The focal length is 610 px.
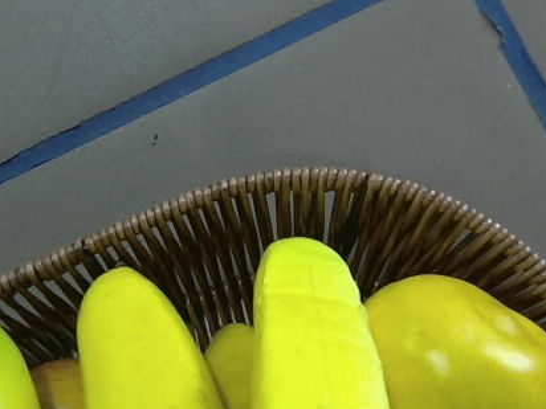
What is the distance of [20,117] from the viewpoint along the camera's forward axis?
10.82 inches

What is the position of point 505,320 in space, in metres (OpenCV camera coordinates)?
(0.073, 0.037, 0.196)

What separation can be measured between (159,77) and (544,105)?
0.168 metres

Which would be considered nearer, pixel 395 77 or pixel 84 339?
pixel 84 339

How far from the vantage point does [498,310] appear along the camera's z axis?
0.660 feet

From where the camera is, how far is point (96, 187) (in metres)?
0.270

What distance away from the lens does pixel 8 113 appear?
0.903 feet

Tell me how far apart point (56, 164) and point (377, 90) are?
0.146 meters

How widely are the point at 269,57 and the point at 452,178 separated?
3.77 inches

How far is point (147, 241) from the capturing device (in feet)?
0.749

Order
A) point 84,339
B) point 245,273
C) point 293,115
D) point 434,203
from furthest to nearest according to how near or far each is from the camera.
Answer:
point 293,115 → point 245,273 → point 434,203 → point 84,339

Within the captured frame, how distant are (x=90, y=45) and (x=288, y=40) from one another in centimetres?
9.0

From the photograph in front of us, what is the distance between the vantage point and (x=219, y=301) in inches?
9.92

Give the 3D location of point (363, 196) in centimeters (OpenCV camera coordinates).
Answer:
(3.3, -0.3, 22.6)

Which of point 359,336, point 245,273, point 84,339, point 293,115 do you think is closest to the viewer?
point 359,336

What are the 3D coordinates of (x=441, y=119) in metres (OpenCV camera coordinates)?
(0.073, -0.036, 0.273)

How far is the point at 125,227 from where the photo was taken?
0.724ft

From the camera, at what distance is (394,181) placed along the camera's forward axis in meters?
0.224

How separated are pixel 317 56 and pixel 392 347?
0.466 ft

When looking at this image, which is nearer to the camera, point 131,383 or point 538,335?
point 131,383

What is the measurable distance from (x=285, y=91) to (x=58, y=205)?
11.3 centimetres

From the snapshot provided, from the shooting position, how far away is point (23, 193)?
270mm

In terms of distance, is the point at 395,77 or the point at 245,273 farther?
the point at 395,77
